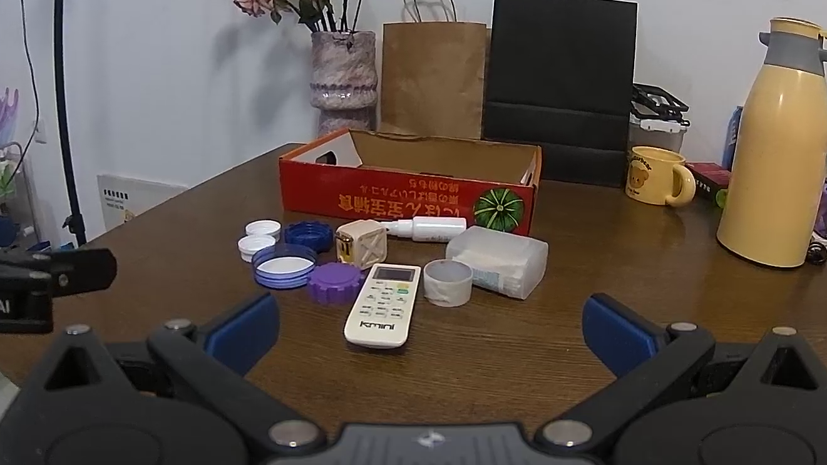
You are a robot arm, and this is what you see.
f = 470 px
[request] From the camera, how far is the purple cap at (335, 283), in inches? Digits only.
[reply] 15.9
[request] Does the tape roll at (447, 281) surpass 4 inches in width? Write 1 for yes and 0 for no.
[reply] 0
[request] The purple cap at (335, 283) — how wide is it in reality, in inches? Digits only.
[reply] 1.9
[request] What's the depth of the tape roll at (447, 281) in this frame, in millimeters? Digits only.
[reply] 414
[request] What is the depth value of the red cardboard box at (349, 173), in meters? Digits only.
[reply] 0.568
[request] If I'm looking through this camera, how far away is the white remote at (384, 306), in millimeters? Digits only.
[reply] 362
